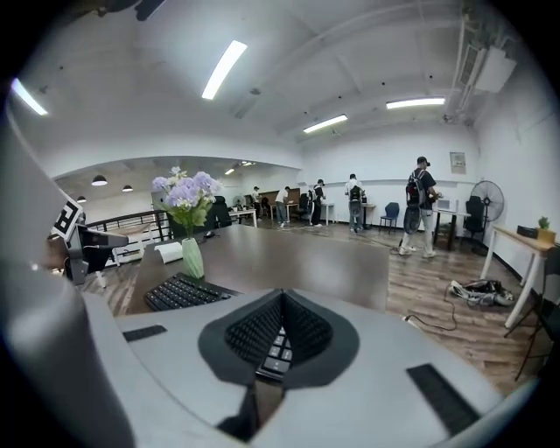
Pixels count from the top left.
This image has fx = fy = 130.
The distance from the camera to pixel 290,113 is 301 cm.
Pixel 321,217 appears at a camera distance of 481 cm.
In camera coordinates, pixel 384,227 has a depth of 335 cm.
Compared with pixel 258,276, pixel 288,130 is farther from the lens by 331 cm.
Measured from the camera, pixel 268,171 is 635 cm away.
